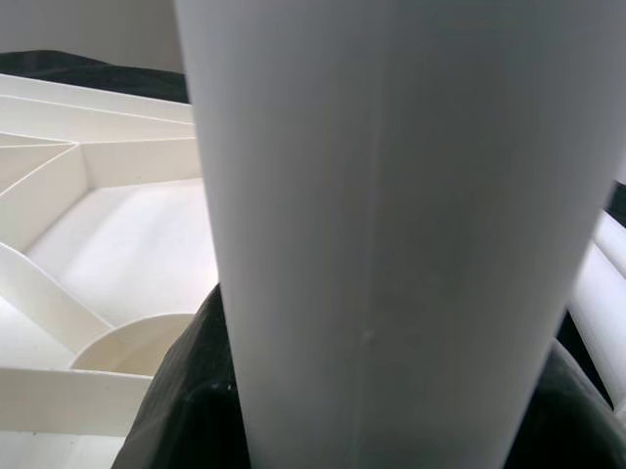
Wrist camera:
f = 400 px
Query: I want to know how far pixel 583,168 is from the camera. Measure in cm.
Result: 4.8
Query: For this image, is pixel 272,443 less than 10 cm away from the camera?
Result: Yep
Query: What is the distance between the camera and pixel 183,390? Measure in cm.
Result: 5.7
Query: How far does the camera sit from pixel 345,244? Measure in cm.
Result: 5.0
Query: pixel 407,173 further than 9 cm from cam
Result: Nope
